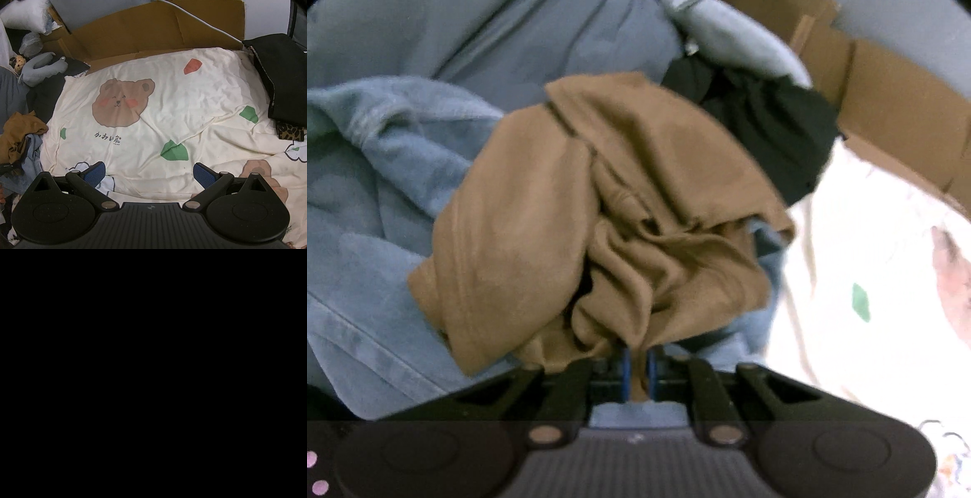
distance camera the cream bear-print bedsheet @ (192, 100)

Approximately 0.360 m.

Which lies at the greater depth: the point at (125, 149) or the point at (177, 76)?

The point at (177, 76).

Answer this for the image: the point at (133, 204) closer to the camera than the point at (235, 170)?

Yes.

